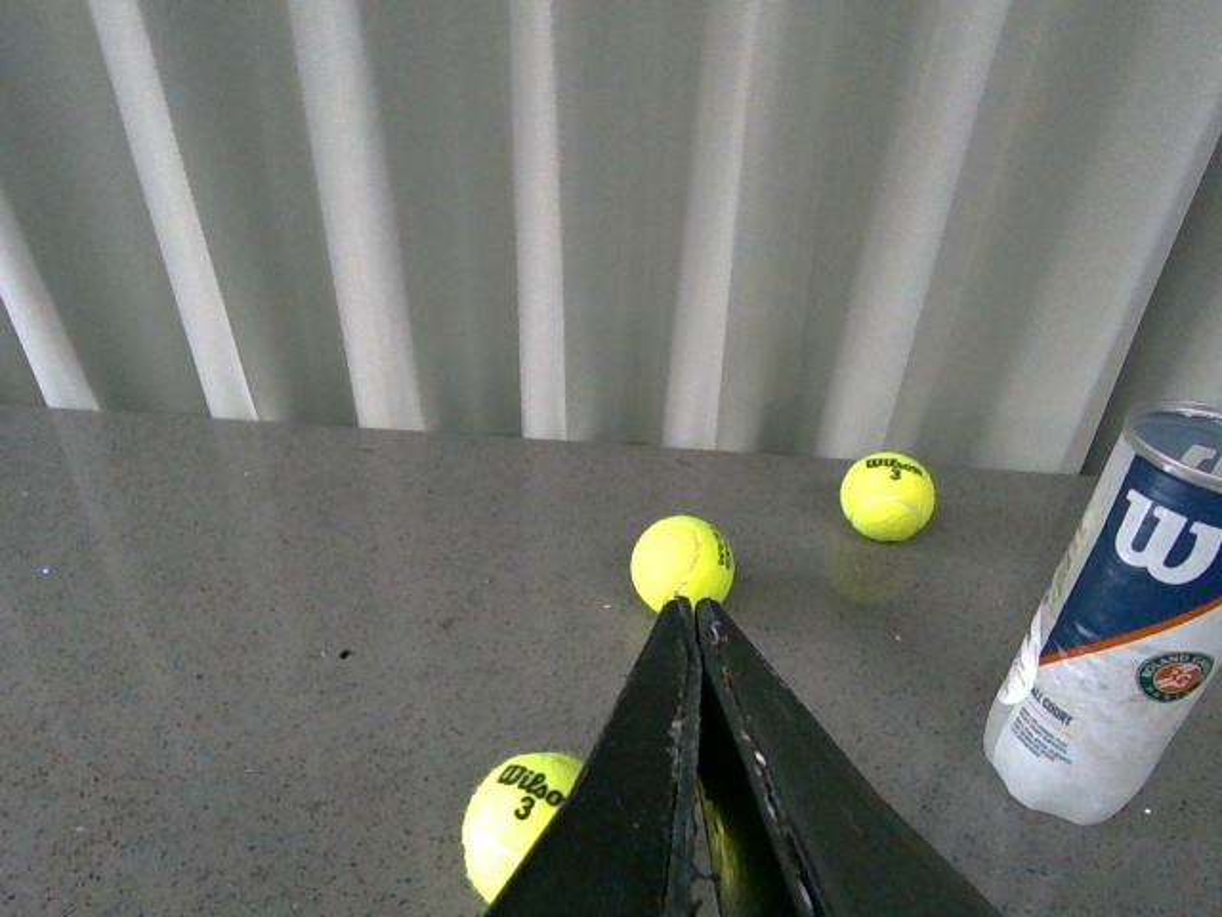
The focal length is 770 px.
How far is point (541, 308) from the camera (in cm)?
63.4
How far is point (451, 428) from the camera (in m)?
0.726
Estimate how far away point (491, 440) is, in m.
0.701
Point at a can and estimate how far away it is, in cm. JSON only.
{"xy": [1119, 619], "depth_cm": 31.8}
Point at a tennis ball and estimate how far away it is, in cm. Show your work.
Position in the image: (684, 562)
Opposite edges: (631, 569), (732, 552)
Span in the image = √((732 − 631)² + (569 − 552)²) = 102 px
True span ≈ 6.5 cm
Distance = focal length × true span / span in the image = 770 × 6.5 / 102 = 49.1 cm
